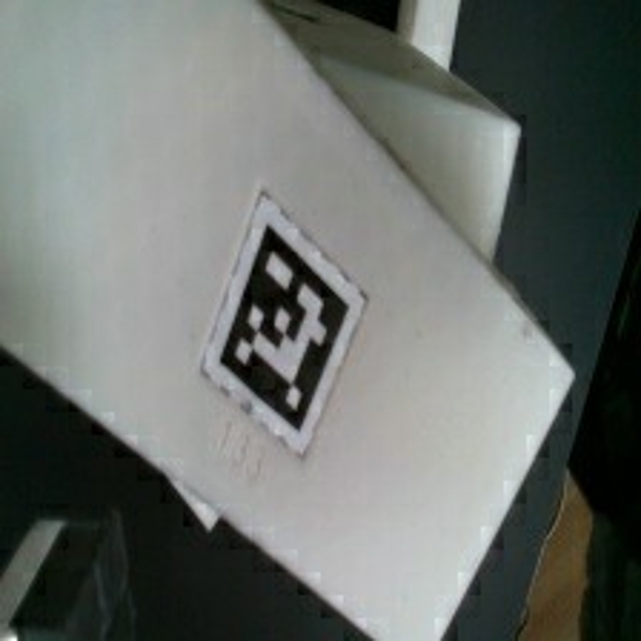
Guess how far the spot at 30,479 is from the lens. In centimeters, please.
27.9cm

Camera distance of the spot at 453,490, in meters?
0.106m

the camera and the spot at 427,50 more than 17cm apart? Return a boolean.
True

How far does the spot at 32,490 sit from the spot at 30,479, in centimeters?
0.5cm

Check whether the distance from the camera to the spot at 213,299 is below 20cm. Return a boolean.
True

